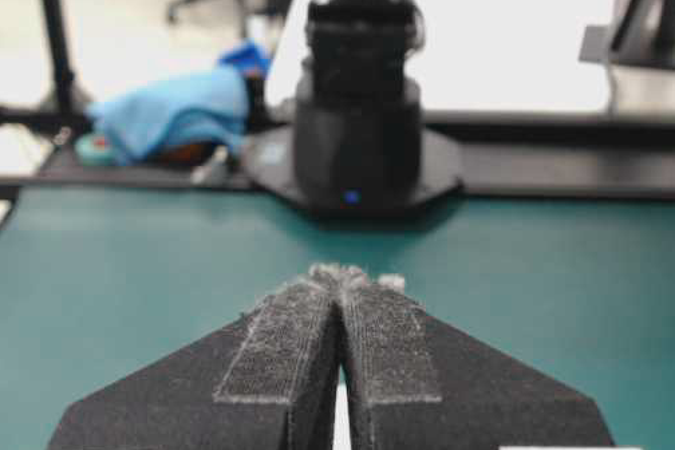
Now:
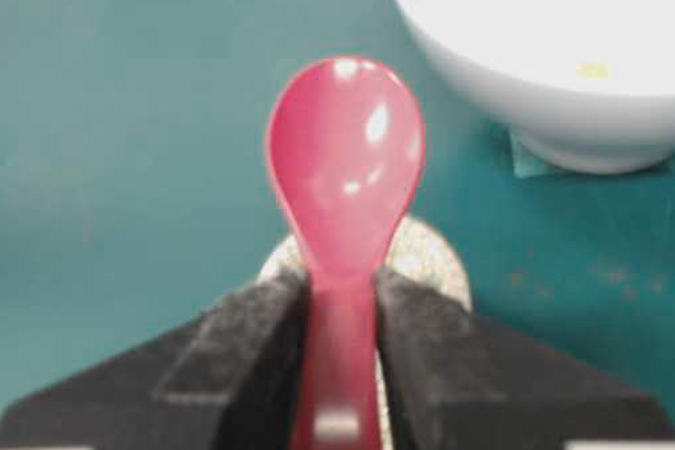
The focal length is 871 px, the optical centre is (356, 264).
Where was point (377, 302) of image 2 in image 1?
moved
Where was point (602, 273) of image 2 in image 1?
out of view
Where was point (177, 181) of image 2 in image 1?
out of view
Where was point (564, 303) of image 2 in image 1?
out of view
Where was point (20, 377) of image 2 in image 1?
out of view
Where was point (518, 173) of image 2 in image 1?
out of view
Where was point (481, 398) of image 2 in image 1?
on the gripper
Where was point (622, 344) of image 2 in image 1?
out of view
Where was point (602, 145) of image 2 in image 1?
out of view
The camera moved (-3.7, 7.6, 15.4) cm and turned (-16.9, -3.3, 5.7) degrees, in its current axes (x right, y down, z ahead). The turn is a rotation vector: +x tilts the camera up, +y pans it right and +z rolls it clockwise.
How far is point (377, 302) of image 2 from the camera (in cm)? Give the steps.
In image 1: it moved, so can't triangulate
Estimated depth ~ 14.5 cm
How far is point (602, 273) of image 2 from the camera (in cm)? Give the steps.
In image 1: out of view, so can't triangulate
Estimated depth ~ 28.1 cm
